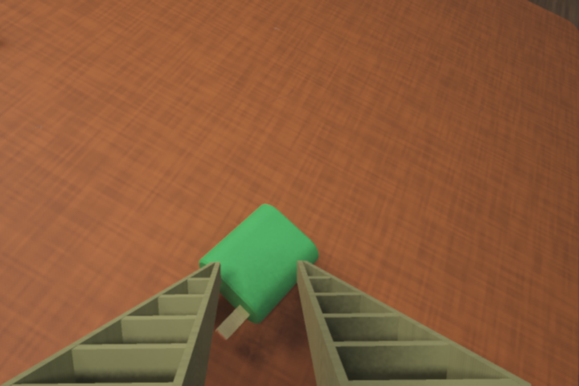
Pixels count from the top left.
* **shift to point the fingers at the surface at (568, 55):** right: 28.5 cm; up: 10.4 cm
* **shift to point the fingers at the surface at (92, 151):** left: 9.0 cm; up: 3.5 cm
* **the plug located at (259, 265) forward offset from the gripper tips along the tool axis:** 3.6 cm
* **the surface at (503, 205) side-to-side offset from the jaws:** right: 15.8 cm
* **remaining gripper advance to the surface at (568, 55):** 25.0 cm
* **TCP to the surface at (503, 205) along tool axis:** 11.5 cm
* **remaining stroke from the fingertips to the surface at (92, 151):** 7.9 cm
